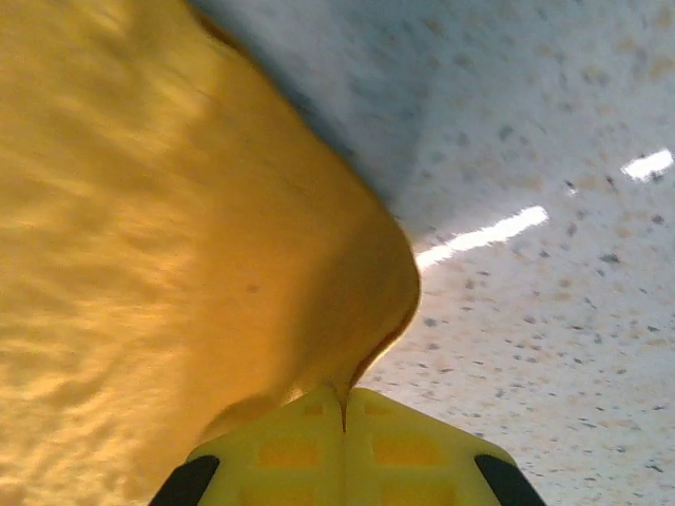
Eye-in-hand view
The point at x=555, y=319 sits 0.117 meters from the camera.
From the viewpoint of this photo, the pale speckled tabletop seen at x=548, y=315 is 0.116 meters away.
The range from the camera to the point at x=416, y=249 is 0.112 meters.
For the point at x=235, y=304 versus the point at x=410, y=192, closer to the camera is the point at x=410, y=192.
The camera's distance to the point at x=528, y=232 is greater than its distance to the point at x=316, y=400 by 0.020 meters.
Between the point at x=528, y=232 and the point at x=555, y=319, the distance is 0.031 meters.
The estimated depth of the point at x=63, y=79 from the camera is 0.102 meters.
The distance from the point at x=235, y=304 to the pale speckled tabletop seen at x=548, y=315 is 0.094 meters.
